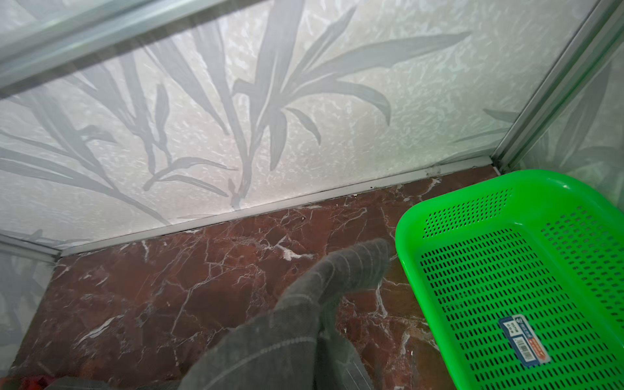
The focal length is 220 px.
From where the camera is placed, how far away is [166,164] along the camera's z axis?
0.420 metres

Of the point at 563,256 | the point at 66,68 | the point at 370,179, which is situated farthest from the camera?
the point at 370,179

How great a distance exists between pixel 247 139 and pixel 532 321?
50.7cm

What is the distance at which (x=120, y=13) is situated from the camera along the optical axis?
212mm

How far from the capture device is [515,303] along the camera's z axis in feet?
1.076

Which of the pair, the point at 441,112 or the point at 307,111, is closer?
the point at 307,111

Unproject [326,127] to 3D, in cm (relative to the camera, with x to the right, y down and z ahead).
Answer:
(3.9, -11.3, 38.3)

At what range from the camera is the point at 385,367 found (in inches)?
13.24

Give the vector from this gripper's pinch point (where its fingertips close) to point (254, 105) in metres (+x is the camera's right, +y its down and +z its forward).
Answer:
(-0.075, -0.182, 0.242)

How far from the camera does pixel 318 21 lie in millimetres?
256

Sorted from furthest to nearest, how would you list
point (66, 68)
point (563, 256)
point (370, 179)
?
point (370, 179), point (563, 256), point (66, 68)

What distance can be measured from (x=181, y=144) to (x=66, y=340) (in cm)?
51.6

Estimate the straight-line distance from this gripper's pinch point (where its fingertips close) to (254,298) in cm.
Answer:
37.9

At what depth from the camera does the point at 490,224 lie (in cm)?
38.3

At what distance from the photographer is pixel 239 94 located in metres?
0.320

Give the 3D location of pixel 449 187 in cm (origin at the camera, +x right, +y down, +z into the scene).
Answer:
(29.2, -1.7, 43.9)

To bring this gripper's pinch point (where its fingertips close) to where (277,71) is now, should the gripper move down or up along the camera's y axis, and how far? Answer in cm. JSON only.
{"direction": "up", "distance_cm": 21.0}

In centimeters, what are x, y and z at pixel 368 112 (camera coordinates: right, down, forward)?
(10.9, -13.1, 36.7)

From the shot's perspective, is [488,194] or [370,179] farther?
[370,179]

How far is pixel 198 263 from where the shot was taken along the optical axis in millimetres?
502

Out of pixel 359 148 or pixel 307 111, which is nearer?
pixel 307 111

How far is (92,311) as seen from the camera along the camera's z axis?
1.682ft

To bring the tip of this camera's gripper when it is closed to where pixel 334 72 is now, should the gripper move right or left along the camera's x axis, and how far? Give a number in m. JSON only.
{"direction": "right", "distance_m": 0.043}

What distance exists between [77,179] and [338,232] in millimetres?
523

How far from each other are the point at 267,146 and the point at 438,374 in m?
0.430

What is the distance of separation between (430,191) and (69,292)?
892mm

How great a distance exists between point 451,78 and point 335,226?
0.995ft
